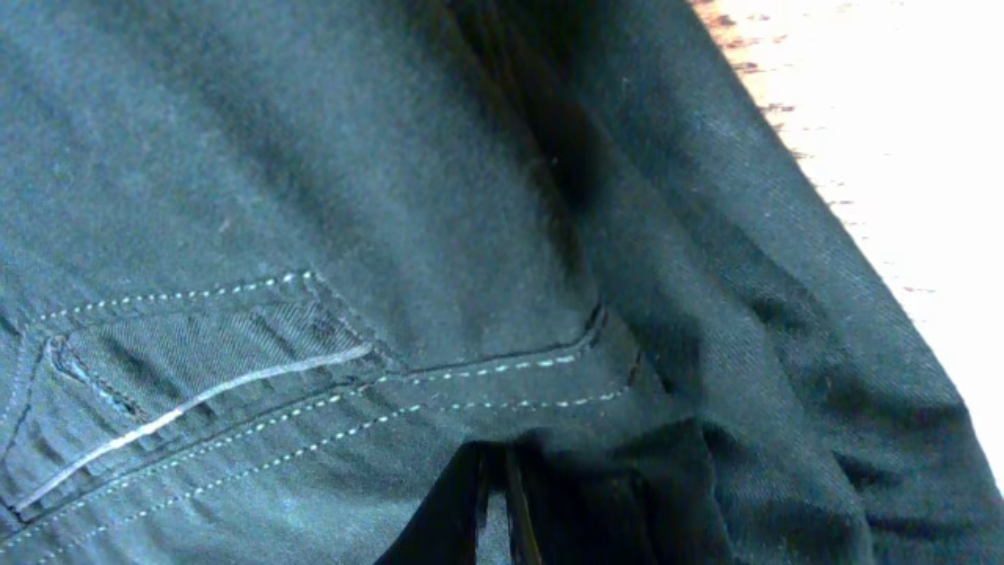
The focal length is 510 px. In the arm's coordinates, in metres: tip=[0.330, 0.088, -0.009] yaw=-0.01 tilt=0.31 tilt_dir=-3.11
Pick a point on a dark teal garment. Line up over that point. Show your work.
Dark teal garment: at (444, 291)
Going straight down, the gripper lands at: (496, 467)
Offset right in the picture ≈ -0.009 m
Offset up in the picture ≈ 0.035 m
Picture right, in the arm's axes = (cos(yaw), sin(yaw)) = (cos(-0.01), sin(-0.01)) = (1.000, -0.010)
Picture up, in the arm's axes = (-sin(yaw), cos(yaw)) = (0.010, 1.000)
Move = offset right * picture right + offset up * picture up = -0.009 * (1.000, -0.010) + 0.035 * (0.010, 1.000) = (-0.009, 0.035) m
Target = tip + move = (0.330, 0.088) + (-0.009, 0.035) = (0.321, 0.123) m
Length of the move = sqrt((-0.009)^2 + 0.035^2) = 0.036 m
Already lined up (within 0.02 m)? 0.036 >= 0.02, so no
